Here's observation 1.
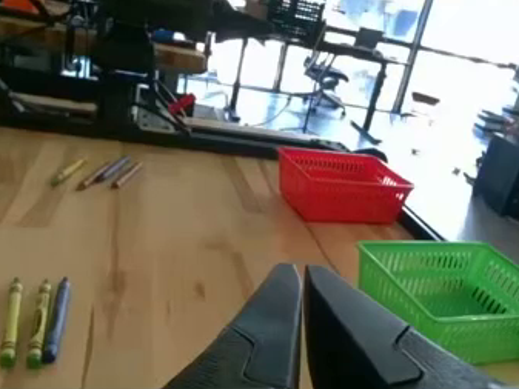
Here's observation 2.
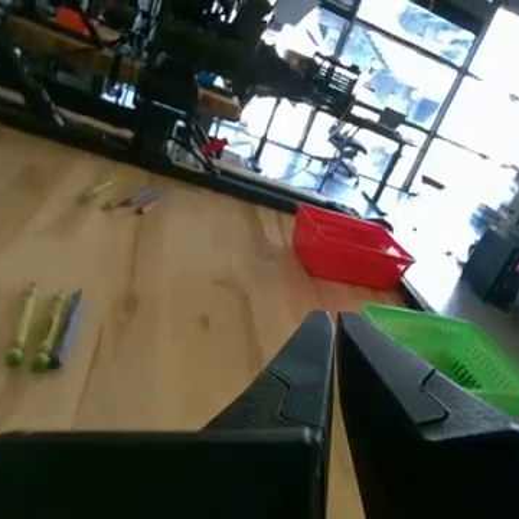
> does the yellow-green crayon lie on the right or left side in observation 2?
left
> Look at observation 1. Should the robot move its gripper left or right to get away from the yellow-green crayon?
right
